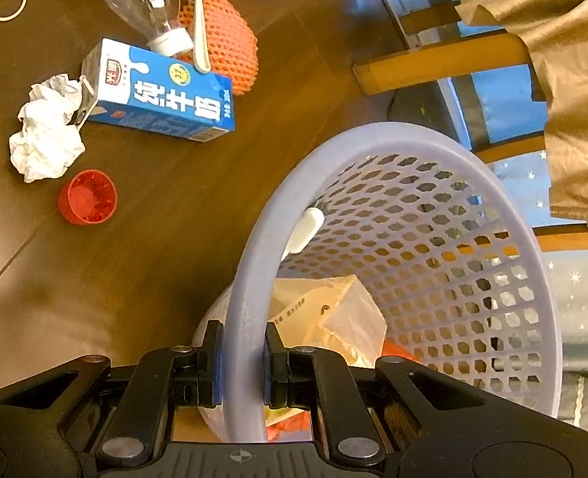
Query: How far is pixel column 482, row 326 away from pixel column 65, row 252, in millimetres?
Result: approximately 279 millimetres
Query: Does pixel column 65, row 252 fall at a range of less than 100 millimetres from the camera? Yes or no?
Result: no
Query: Pixel column 482, row 326 or pixel column 244, row 371, farther from camera?
Result: pixel column 482, row 326
Query: Pixel column 37, row 257 and pixel column 561, row 265: distance, in millimetres?
Result: approximately 1260 millimetres
Query: Which is at less depth: pixel column 561, row 265 or pixel column 335, row 305?
Result: pixel column 335, row 305
Query: Camera distance of pixel column 322, row 316, in millimetres?
Result: approximately 225 millimetres
Query: How much distance separates the camera from pixel column 37, row 257, in millimetres?
Result: approximately 215 millimetres
